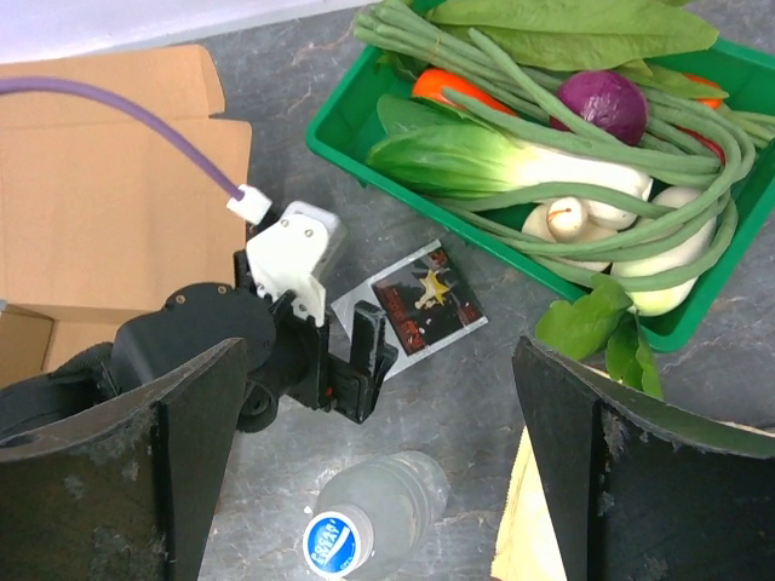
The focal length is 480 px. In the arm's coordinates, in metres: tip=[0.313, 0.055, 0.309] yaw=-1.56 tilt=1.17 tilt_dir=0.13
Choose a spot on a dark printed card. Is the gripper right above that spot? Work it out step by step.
Dark printed card: pixel (429, 303)
Going straight down, the gripper lands at: (467, 395)
Offset right in the image: about -0.030 m
Offset up in the image: about 0.086 m
Image right, in the arm's axes = (cos(yaw), sin(yaw)) = (cos(-1.56), sin(-1.56)) = (0.011, -1.000)
Image up, in the arm's axes = (-sin(yaw), cos(yaw)) = (1.000, 0.011)
Move = offset right * image right + offset up * image up = -0.030 * (0.011, -1.000) + 0.086 * (1.000, 0.011) = (0.086, 0.031) m
Target = tip + move = (0.313, 0.055) + (0.086, 0.031) = (0.399, 0.086) m
Length of the move = sqrt(0.086^2 + 0.031^2) = 0.091 m
Lined up (within 0.02 m)? 0.091 >= 0.02, so no
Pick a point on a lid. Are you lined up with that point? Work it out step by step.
Lid: pixel (337, 544)
Going straight down, the gripper lands at: (467, 395)
Offset right in the image: about -0.046 m
Offset up in the image: about -0.078 m
Image right, in the arm's axes = (cos(yaw), sin(yaw)) = (cos(-1.56), sin(-1.56)) = (0.011, -1.000)
Image up, in the arm's axes = (-sin(yaw), cos(yaw)) = (1.000, 0.011)
Move = offset right * image right + offset up * image up = -0.046 * (0.011, -1.000) + (-0.078) * (1.000, 0.011) = (-0.079, 0.045) m
Target = tip + move = (0.313, 0.055) + (-0.079, 0.045) = (0.234, 0.100) m
Length of the move = sqrt((-0.079)^2 + 0.045^2) = 0.091 m
Lined up (within 0.02 m)? 0.091 >= 0.02, so no
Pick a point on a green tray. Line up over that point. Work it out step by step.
Green tray: pixel (345, 127)
Going straight down, the gripper lands at: (467, 395)
Offset right in the image: about -0.104 m
Offset up in the image: about 0.268 m
Image right, in the arm's axes = (cos(yaw), sin(yaw)) = (cos(-1.56), sin(-1.56)) = (0.011, -1.000)
Image up, in the arm's axes = (-sin(yaw), cos(yaw)) = (1.000, 0.011)
Move = offset right * image right + offset up * image up = -0.104 * (0.011, -1.000) + 0.268 * (1.000, 0.011) = (0.267, 0.107) m
Target = tip + move = (0.313, 0.055) + (0.267, 0.107) = (0.580, 0.162) m
Length of the move = sqrt(0.267^2 + 0.107^2) = 0.288 m
Lined up before moving (within 0.02 m)? 0.288 >= 0.02, so no
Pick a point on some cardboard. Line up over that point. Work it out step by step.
Cardboard: pixel (114, 223)
Going straight down, the gripper lands at: (467, 395)
Offset right in the image: about -0.328 m
Offset up in the image: about 0.170 m
Image right, in the arm's axes = (cos(yaw), sin(yaw)) = (cos(-1.56), sin(-1.56)) = (0.011, -1.000)
Image up, in the arm's axes = (-sin(yaw), cos(yaw)) = (1.000, 0.011)
Move = offset right * image right + offset up * image up = -0.328 * (0.011, -1.000) + 0.170 * (1.000, 0.011) = (0.166, 0.330) m
Target = tip + move = (0.313, 0.055) + (0.166, 0.330) = (0.479, 0.385) m
Length of the move = sqrt(0.166^2 + 0.330^2) = 0.369 m
Lined up before moving (within 0.02 m)? 0.369 >= 0.02, so no
